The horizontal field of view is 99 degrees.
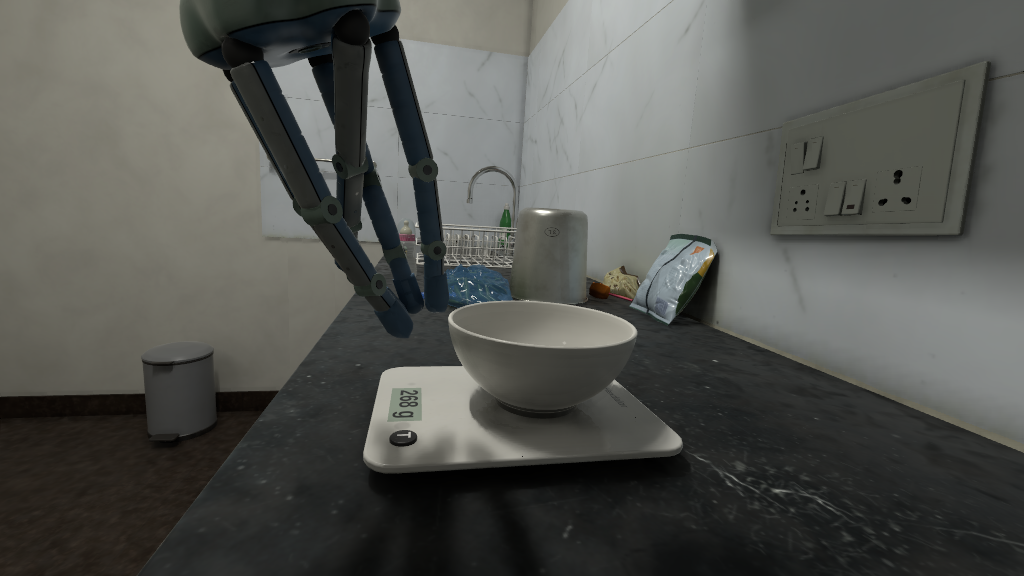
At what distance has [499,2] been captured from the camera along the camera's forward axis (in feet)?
6.777

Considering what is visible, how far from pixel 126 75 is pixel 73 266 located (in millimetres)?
853

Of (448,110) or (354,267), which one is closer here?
(354,267)

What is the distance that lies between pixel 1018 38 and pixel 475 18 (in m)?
2.077

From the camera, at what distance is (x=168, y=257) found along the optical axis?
1.967 m

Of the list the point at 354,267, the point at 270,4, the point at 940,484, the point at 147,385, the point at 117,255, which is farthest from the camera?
the point at 117,255

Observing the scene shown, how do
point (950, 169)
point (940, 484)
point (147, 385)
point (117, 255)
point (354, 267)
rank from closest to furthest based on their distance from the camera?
point (354, 267)
point (940, 484)
point (950, 169)
point (147, 385)
point (117, 255)

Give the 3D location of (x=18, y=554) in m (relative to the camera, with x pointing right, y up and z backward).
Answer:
(-1.392, -0.752, -1.229)

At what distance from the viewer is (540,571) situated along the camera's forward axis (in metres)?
0.210

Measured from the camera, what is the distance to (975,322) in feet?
1.308

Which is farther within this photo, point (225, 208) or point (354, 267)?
point (225, 208)

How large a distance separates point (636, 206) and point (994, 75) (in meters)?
0.652

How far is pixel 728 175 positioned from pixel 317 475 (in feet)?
2.381

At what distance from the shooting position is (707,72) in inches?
30.85

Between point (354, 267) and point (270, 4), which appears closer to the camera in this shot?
point (270, 4)

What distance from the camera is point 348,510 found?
0.243 meters

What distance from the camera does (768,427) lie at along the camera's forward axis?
379 mm

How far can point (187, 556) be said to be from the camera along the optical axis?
0.674 feet

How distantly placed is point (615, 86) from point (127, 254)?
2.161 m

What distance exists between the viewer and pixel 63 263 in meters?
1.889

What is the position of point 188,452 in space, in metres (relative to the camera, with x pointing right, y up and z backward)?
(-1.312, -0.667, -1.767)

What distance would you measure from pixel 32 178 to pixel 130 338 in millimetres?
753

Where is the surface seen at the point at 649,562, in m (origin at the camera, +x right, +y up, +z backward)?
(0.069, -0.138, -0.219)
